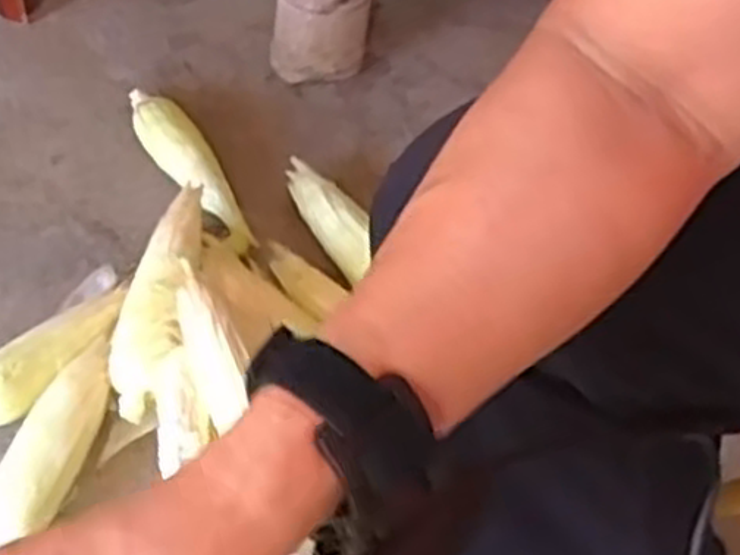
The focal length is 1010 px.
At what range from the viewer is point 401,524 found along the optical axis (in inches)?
13.47

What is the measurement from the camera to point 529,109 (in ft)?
1.171

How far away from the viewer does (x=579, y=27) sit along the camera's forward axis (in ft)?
1.175

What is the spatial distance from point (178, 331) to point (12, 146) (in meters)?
0.321

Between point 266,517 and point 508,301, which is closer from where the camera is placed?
point 266,517

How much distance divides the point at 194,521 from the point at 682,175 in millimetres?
205

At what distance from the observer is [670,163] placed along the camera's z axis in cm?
36.8

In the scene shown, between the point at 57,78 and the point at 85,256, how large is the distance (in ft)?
0.756

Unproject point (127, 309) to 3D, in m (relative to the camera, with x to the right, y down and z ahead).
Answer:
(-0.195, 0.025, 0.791)

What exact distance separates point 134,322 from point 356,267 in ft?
0.686

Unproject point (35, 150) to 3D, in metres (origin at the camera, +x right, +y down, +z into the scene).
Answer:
(-0.328, -0.123, 0.945)

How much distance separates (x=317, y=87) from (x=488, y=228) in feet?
2.341

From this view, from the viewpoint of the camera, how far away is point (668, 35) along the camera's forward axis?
1.112 ft

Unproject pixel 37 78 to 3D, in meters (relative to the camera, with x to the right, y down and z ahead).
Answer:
(-0.347, -0.207, 1.000)

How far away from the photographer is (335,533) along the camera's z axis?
34.2cm

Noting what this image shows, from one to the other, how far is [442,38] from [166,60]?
0.974ft

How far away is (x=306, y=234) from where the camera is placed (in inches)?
36.72

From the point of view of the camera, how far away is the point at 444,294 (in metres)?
0.332

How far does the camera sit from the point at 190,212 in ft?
2.785
